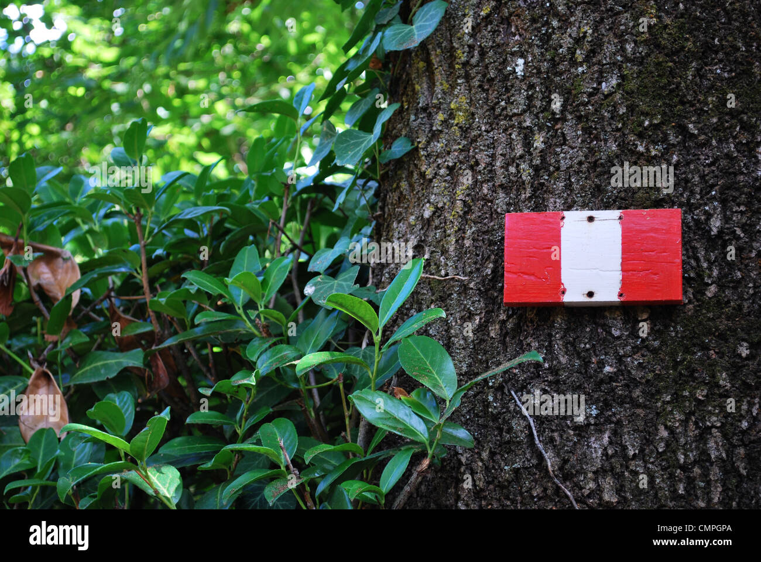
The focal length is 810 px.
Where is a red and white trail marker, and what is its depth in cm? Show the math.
Position in the image: (593, 257)
Opposite edges: (504, 260), (681, 256)
Size in pixels = sqrt((681 - 504)**2 + (260 - 256)**2) = 177 px
Real size ~ 15.0 cm
Distance from the camera = focal length * real size / size in pixels = 810 * 15.0 / 177 = 68.6 cm
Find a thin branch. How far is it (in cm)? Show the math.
Position in the image: (144, 272)
Opposite edges: (139, 209), (157, 341)
Size in pixels = sqrt((157 - 139)**2 + (341 - 209)**2) = 133 px
Real size ~ 13.7 cm
Distance from the camera = focal length * real size / size in pixels = 810 * 13.7 / 133 = 83.4 cm
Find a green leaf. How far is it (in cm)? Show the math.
Position in the image: (486, 375)
Opposite edges: (441, 417), (535, 351)
Size in pixels = sqrt((535 - 441)**2 + (417 - 351)**2) = 115 px
Real size ~ 8.8 cm
Distance from the camera = focal length * real size / size in pixels = 810 * 8.8 / 115 = 62.0 cm
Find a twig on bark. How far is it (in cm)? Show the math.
Position in the image: (542, 451)
Opposite edges: (511, 390), (575, 509)
Size in pixels = sqrt((575 - 511)**2 + (509 - 390)**2) = 135 px
Real size ~ 11.1 cm
Distance from the camera = focal length * real size / size in pixels = 810 * 11.1 / 135 = 66.6 cm
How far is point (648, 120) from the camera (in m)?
0.704
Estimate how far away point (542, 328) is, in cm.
69.6
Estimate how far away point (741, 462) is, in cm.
64.1
